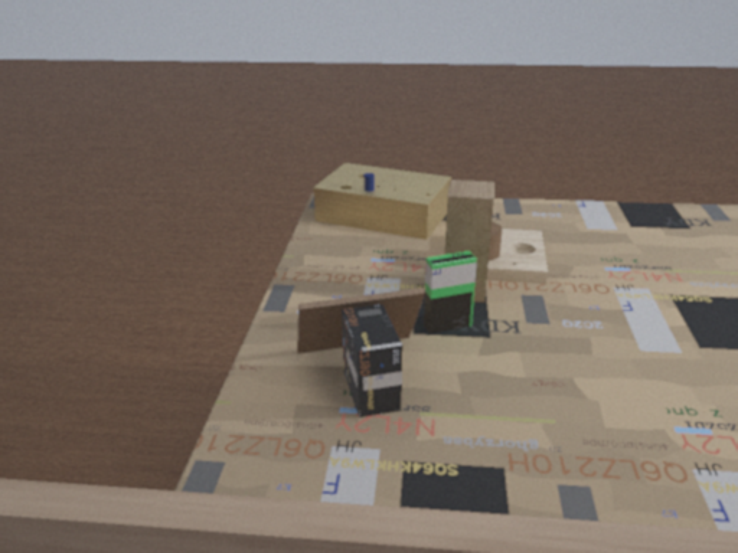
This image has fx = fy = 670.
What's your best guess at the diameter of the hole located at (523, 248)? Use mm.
33
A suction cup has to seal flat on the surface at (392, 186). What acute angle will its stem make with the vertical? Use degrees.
0
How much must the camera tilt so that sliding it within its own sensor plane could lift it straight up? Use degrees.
29
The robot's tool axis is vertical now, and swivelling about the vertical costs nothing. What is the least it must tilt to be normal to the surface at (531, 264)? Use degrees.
2
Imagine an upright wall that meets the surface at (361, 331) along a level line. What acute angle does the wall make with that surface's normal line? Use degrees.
1
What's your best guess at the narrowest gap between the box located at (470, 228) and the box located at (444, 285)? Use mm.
39
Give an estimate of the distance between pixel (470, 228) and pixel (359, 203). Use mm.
248
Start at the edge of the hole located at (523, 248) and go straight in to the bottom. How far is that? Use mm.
11
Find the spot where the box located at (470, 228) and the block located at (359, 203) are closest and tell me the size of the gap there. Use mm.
113
